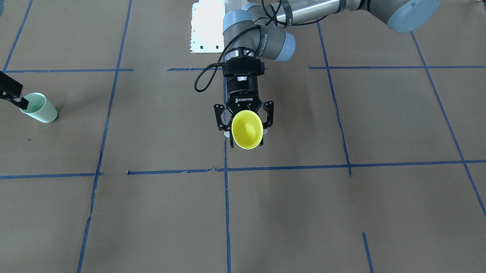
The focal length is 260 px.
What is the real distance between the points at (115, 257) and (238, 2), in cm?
90.9
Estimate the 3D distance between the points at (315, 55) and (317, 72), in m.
0.087
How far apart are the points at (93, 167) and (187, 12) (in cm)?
73.0
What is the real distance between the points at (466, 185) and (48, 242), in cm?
127.8
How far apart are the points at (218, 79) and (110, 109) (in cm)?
39.3
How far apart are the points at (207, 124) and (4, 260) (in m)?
0.668
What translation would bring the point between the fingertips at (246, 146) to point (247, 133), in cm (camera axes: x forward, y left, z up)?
-4.1, -0.1, 2.9
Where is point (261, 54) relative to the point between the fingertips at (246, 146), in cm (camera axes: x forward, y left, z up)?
6.7, -3.8, 23.4
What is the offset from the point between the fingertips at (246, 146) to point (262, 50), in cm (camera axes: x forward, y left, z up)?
5.3, -4.0, 24.0
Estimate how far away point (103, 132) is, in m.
0.869
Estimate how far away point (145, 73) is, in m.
0.971
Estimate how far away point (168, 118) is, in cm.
89.8
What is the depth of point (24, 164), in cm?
81.3
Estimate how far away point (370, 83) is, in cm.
100.6
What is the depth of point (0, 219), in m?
0.747
